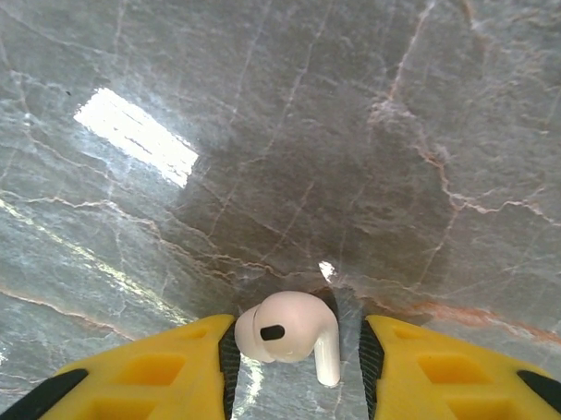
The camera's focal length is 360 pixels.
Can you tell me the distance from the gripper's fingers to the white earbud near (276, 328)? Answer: The gap is 0.8 inches.
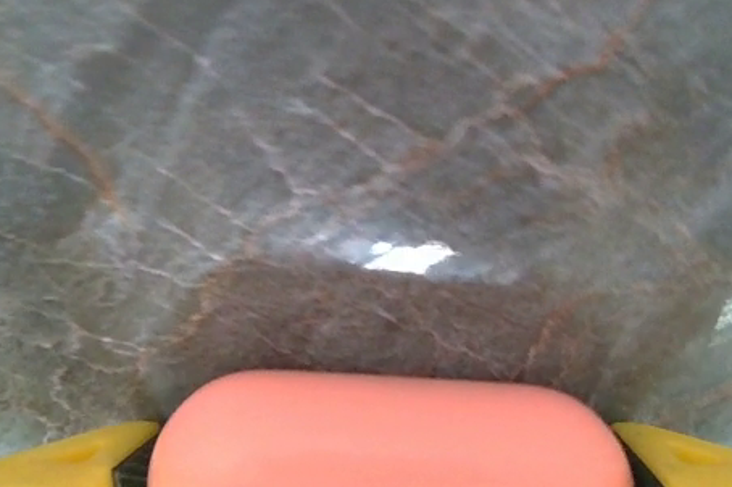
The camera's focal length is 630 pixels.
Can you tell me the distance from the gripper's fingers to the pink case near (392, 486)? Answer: The gap is 1.0 inches.
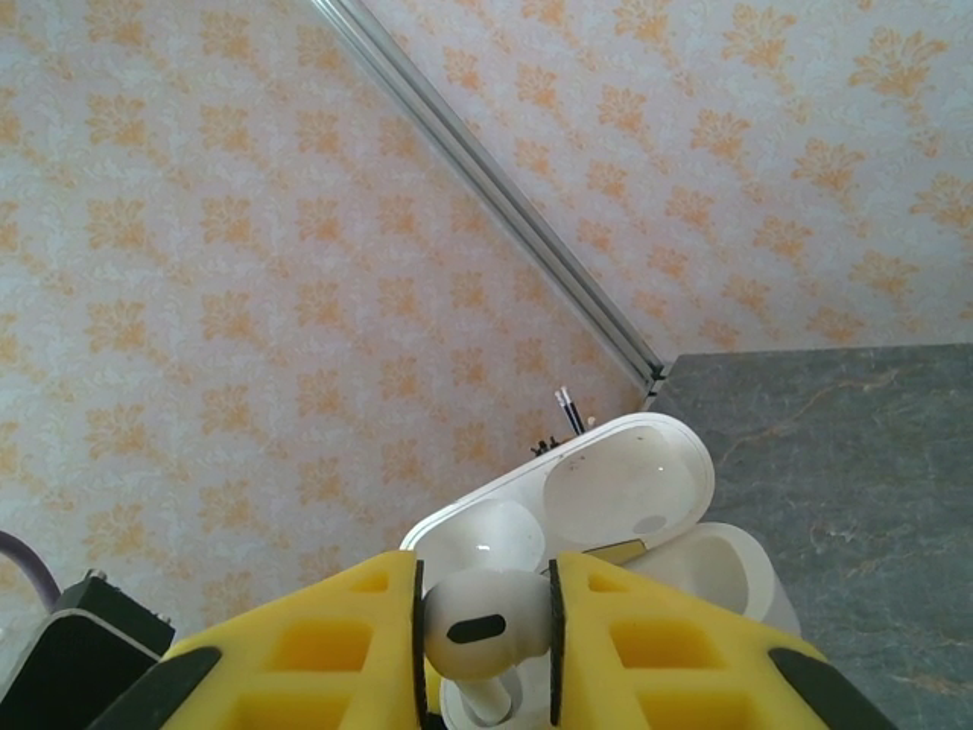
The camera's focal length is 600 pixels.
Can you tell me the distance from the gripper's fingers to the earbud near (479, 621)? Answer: The gap is 0.5 inches.
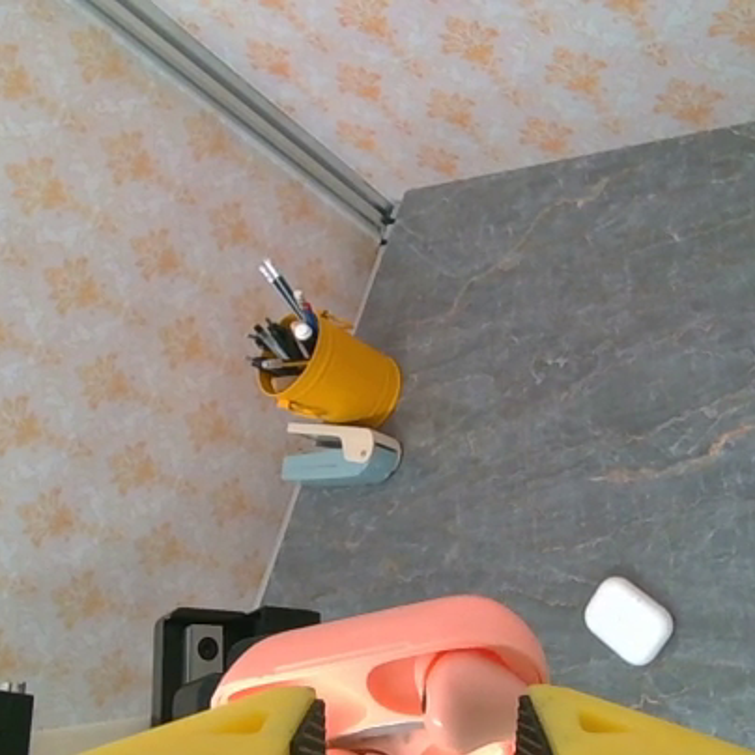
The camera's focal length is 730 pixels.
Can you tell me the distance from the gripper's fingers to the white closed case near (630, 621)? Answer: The gap is 17.1 inches.
